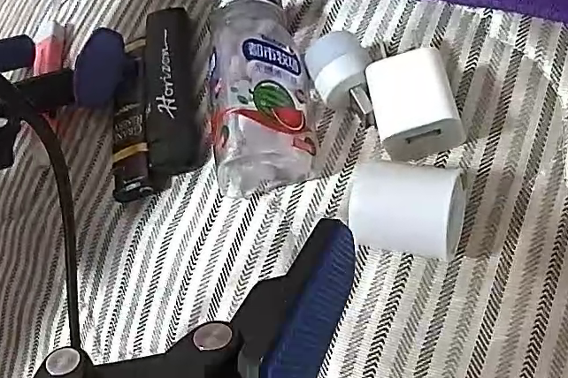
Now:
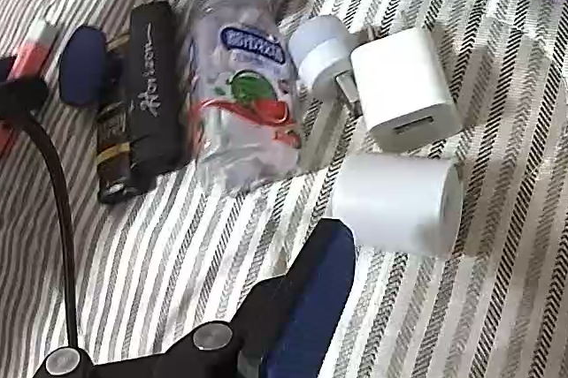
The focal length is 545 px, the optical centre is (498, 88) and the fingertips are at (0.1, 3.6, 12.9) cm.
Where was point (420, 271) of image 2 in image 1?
[425, 271]
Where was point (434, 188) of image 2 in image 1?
[443, 195]
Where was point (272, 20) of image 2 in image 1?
[287, 32]
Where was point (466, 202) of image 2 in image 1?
[468, 209]
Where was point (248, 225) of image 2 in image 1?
[262, 225]
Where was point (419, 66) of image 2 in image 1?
[431, 83]
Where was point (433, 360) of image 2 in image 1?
[436, 353]
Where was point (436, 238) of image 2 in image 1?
[442, 240]
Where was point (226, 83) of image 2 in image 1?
[248, 92]
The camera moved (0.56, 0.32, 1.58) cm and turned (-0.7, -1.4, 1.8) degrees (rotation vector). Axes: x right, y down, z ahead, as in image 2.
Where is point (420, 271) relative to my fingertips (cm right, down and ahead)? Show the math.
In image 1: (425, 271)
Lens distortion: small
Without the rotation = (425, 271) rotated by (0.7, 1.4, -1.8) degrees = (444, 265)
Shift in x = 444 - 420 = 24 px
Pixels from centre = 444 - 498 = -54 px
Depth = (focal length * move right - pixels from centre * move ahead) / shift = (545 * 0.56 - (-54) * 1.58) / 24 = (305.2 - (-85.32)) / 24 = 390.52 / 24 = 16.3 cm
Right of the camera ~ -2.4 cm
Down from the camera ~ 5.7 cm
From the fingertips = (right, down, depth) - fingertips = (-2.4, 5.7, 16.3) - (0.1, 3.6, 12.9) = (-2.5, 2.1, 3.4) cm
Between the fingers? no
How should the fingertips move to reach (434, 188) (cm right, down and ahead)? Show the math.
In image 1: (443, 195)
Lens distortion: small
Without the rotation = (443, 195) rotated by (0.7, 1.4, -1.8) degrees = (460, 189)
Shift in x = 460 - 434 = 26 px
Pixels from centre = 460 - 498 = -38 px
Depth = (focal length * move right - pixels from centre * move ahead) / shift = (545 * 0.56 - (-38) * 1.58) / 26 = (305.2 - (-60.04)) / 26 = 365.24 / 26 = 14.0 cm
Right of the camera = (x - centre x) * depth / focal length = (434 - 498) * 14.0 / 545 = -1.6 cm
Down from the camera = (y - centre y) * depth / focal length = (188 - 88) * 14.0 / 545 = 2.6 cm
From the fingertips = (right, down, depth) - fingertips = (-1.6, 2.6, 14.0) - (0.1, 3.6, 12.9) = (-1.7, -1.0, 1.1) cm
Between the fingers? maybe
